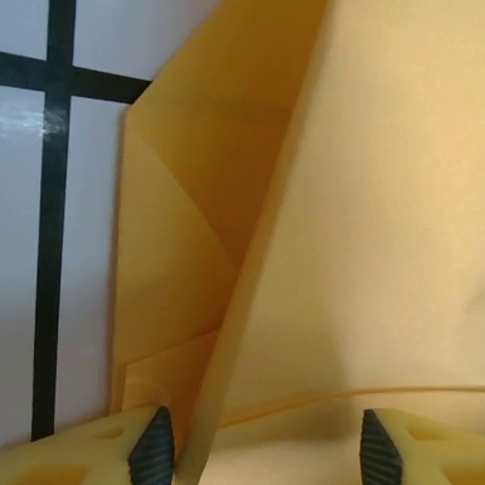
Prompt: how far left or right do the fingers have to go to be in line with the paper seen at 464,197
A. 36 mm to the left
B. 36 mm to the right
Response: B

